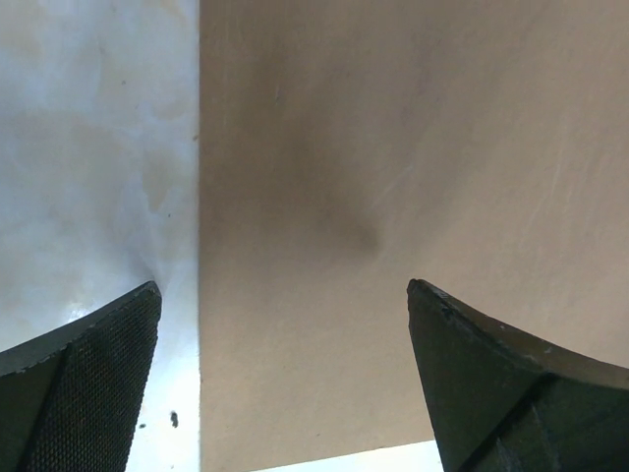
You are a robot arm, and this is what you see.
> Guess how far the spot at 254,241 is from the lens. No need to be exact.
Around 148 mm.
> Q: distance between the spot at 252,107 and the spot at 439,308? No need to be exact.
Approximately 79 mm.
> i need the depth for the spot at 252,107
No need to be exact.
It's about 126 mm away.
> Are the camera and the spot at 408,145 separated by more than 300 mm?
nope
> 100 mm: is the spot at 276,232 farther than that from the camera?
yep
